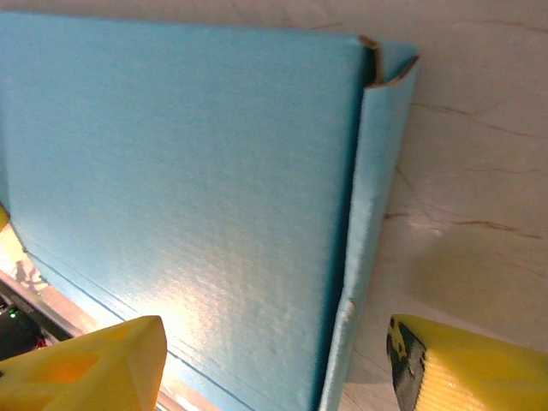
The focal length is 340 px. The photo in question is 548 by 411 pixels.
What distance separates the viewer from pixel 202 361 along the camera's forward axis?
6.76 inches

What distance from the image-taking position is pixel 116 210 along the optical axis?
145 mm

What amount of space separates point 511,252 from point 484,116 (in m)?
0.034

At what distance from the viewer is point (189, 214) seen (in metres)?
0.120

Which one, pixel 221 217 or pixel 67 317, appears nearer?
pixel 221 217

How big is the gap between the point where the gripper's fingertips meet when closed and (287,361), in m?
0.044

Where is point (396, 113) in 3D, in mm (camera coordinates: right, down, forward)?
(28, -21, 74)

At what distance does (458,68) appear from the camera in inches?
2.65

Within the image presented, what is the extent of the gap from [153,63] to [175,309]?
0.109 m

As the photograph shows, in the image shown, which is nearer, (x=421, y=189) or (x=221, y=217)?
(x=421, y=189)

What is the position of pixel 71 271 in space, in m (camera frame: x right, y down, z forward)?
(-0.124, 0.040, 0.208)

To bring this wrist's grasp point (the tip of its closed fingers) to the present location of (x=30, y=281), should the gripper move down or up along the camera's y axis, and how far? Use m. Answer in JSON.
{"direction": "down", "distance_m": 0.045}

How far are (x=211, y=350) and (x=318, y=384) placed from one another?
0.056 metres

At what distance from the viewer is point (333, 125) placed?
7.8cm

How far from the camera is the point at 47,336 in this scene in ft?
1.326

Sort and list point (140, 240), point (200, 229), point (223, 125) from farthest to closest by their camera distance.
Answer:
1. point (140, 240)
2. point (200, 229)
3. point (223, 125)

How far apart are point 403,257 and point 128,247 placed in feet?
0.390

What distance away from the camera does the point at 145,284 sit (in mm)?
162

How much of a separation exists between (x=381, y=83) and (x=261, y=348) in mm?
108

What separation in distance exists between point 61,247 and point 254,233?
0.503ft

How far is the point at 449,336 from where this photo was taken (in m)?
0.076

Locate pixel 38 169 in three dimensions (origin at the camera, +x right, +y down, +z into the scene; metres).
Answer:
(-0.116, -0.019, 0.167)

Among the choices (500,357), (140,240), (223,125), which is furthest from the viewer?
(140,240)

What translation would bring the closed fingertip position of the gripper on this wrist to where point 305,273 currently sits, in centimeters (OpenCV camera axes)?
(0.9, -1.5, 1.0)

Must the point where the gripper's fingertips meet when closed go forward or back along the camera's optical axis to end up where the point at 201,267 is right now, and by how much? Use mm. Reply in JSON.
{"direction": "forward", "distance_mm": 37}

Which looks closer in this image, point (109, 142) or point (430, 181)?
point (430, 181)

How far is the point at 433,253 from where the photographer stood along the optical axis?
90mm
